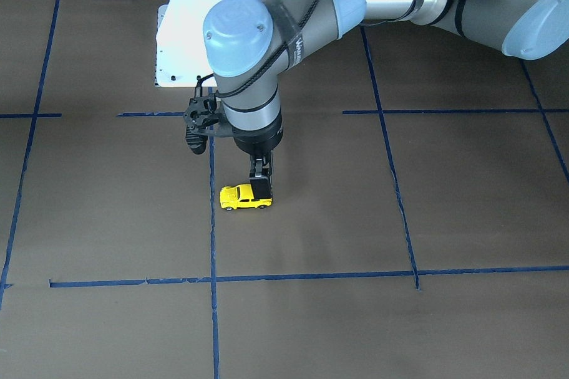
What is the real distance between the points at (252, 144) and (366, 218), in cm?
40.7
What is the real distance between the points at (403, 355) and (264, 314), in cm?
26.5
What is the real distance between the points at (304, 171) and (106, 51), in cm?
57.6
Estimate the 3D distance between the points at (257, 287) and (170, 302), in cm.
16.9
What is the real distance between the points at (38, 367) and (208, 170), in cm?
49.7
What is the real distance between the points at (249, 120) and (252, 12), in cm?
13.2
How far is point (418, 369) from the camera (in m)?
0.780
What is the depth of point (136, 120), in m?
0.976
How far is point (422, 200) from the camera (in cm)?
92.6
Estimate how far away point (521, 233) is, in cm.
90.6
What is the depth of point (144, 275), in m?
0.830
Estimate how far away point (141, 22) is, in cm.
110.6
